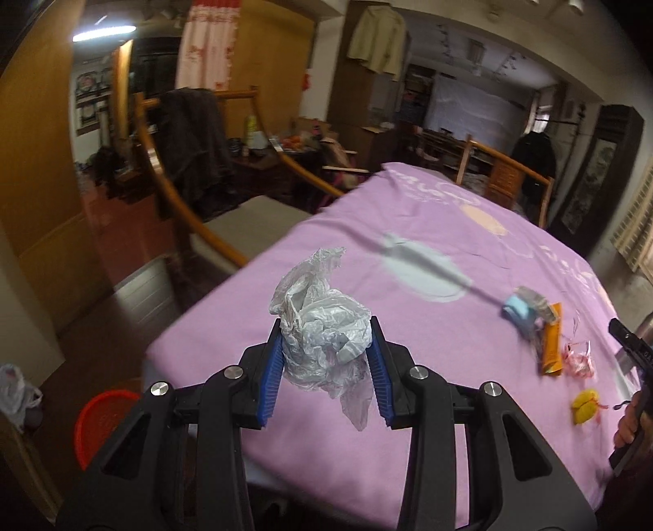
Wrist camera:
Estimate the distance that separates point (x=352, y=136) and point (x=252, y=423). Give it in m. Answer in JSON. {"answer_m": 2.505}
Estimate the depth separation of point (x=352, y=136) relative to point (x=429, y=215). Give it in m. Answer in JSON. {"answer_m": 1.674}
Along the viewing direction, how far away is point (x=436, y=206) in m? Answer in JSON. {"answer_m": 0.599}
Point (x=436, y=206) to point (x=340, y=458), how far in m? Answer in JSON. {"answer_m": 0.601}
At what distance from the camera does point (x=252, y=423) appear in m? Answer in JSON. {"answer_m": 0.061}
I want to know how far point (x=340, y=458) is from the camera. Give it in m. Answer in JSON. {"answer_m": 0.150}
